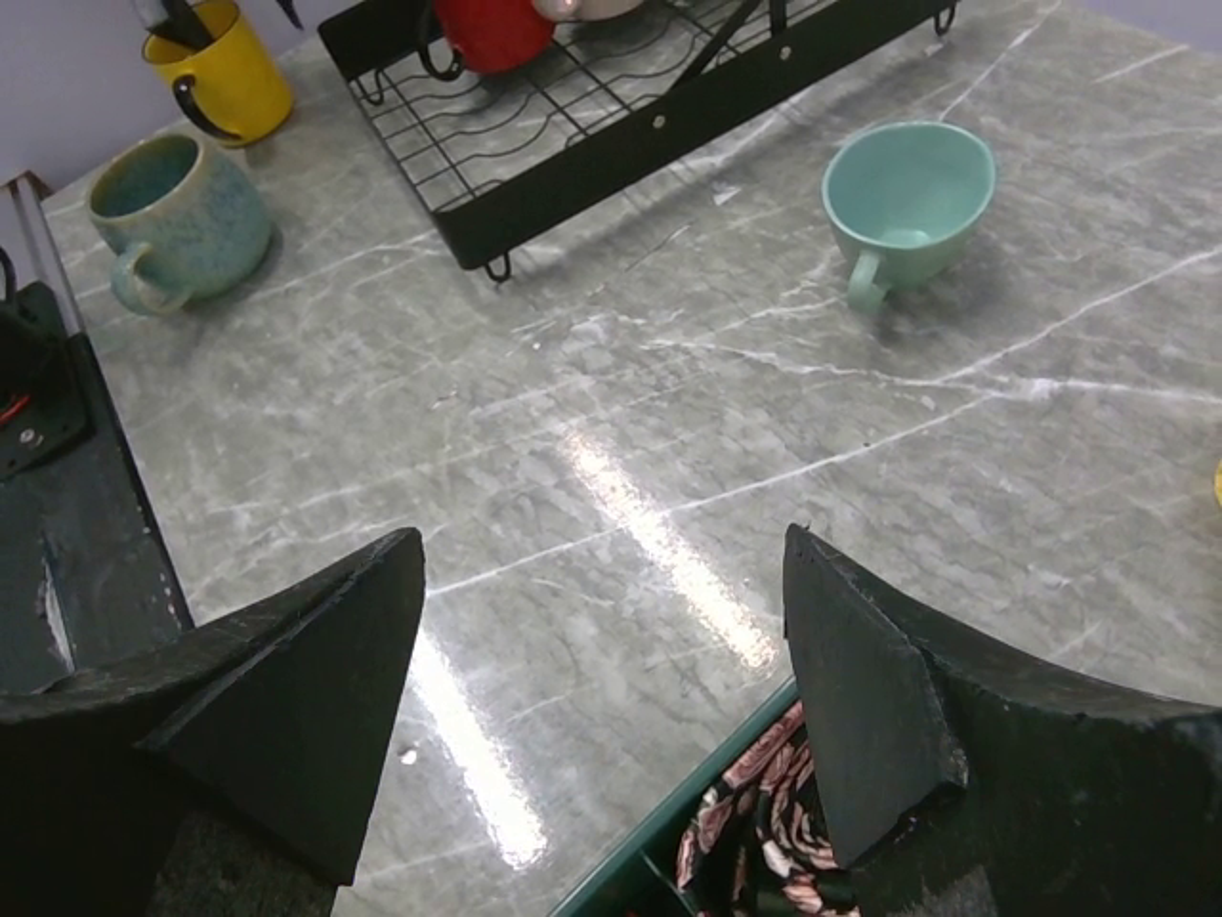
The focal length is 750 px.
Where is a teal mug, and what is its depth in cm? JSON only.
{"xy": [184, 220], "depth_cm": 50.4}
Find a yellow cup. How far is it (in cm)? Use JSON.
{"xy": [231, 86], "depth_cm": 62.0}
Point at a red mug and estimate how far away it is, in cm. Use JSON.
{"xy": [493, 37], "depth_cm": 56.6}
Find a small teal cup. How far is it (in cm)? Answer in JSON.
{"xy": [905, 186], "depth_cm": 42.7}
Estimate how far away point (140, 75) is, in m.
0.721
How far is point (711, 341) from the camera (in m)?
0.443
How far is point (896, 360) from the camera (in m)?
0.409
